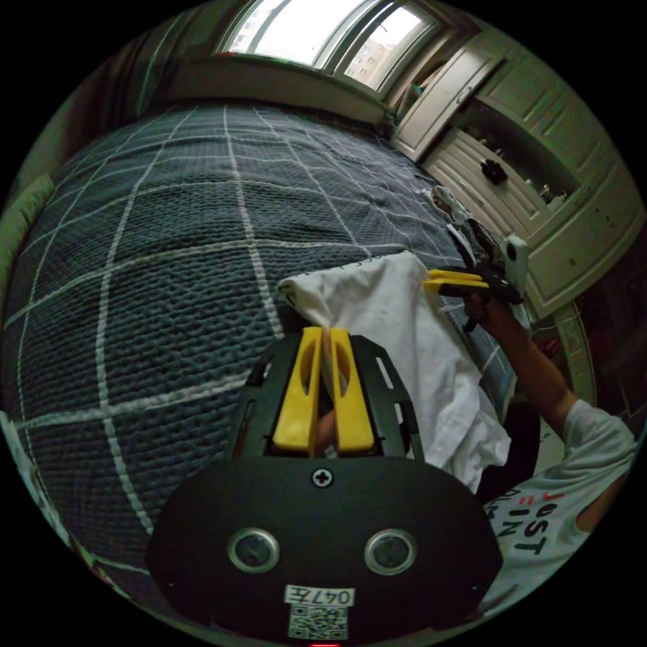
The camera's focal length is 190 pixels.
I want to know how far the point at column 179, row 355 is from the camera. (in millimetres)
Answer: Close to 144 mm.
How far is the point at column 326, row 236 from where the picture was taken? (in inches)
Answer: Around 12.0 in.
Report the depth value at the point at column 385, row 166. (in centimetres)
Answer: About 80.8 cm.
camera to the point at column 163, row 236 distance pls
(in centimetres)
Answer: Somewhere near 17.8 cm.
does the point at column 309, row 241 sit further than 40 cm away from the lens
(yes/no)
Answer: No.
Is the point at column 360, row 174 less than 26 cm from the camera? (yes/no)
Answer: No.
